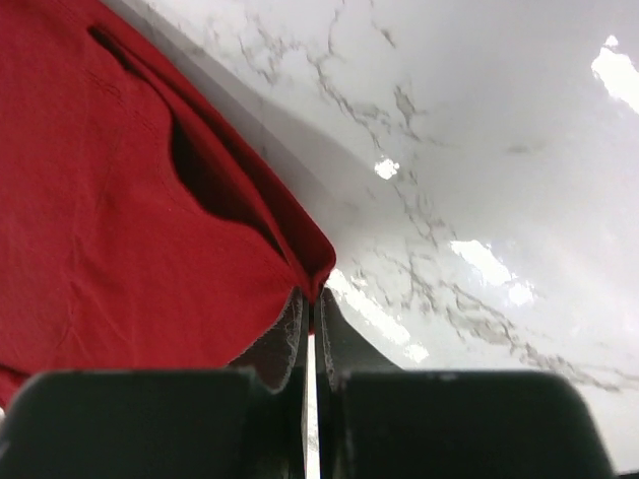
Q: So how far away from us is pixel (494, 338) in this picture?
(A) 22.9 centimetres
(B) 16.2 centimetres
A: B
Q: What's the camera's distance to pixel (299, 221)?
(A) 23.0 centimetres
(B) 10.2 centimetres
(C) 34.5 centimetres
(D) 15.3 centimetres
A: D
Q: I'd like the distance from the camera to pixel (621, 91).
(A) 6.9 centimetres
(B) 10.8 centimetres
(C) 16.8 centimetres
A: B
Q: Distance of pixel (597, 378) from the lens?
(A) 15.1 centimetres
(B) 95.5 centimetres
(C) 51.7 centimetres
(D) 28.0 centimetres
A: A
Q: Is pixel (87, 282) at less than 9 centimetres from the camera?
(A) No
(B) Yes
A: A
